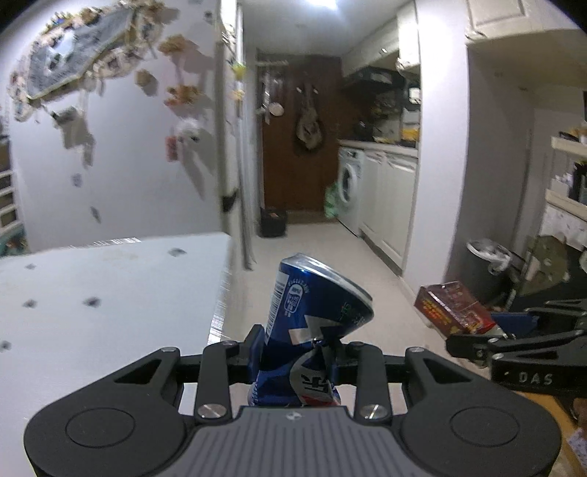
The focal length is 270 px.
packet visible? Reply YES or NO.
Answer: YES
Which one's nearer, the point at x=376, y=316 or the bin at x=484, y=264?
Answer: the bin at x=484, y=264
